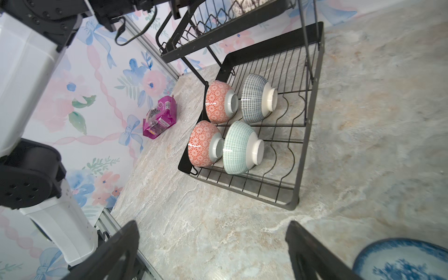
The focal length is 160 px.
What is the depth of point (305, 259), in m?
0.08
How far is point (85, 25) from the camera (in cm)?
60.7
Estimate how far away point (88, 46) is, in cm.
61.9
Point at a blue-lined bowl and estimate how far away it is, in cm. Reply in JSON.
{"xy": [256, 97], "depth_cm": 34.7}
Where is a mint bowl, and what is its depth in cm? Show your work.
Position in the image: (239, 148)
Opposite edges: (241, 173), (246, 123)
Span in pixels = √((246 - 241)² + (173 - 123)²) = 50 px
Actual span ≈ 9.9 cm
Distance = focal length × actual span / span in pixels = 160 × 9.9 / 50 = 31.7 cm
